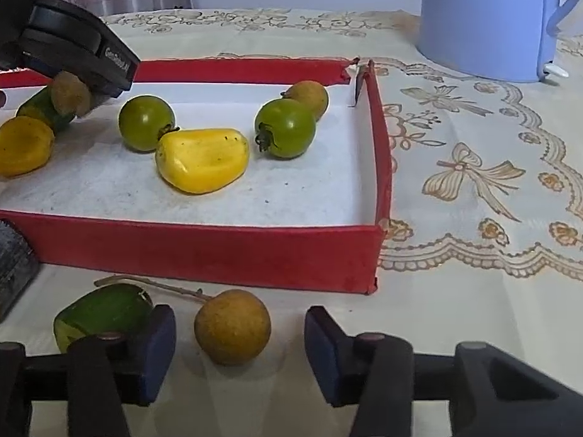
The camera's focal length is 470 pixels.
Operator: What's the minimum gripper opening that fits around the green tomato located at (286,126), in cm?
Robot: Just about 3.4 centimetres.
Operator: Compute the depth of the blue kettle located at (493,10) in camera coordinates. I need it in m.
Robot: Its depth is about 0.366 metres.
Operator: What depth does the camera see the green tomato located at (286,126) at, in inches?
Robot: About 10.1 inches.
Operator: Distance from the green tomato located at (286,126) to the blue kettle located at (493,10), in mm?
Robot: roughly 274 millimetres
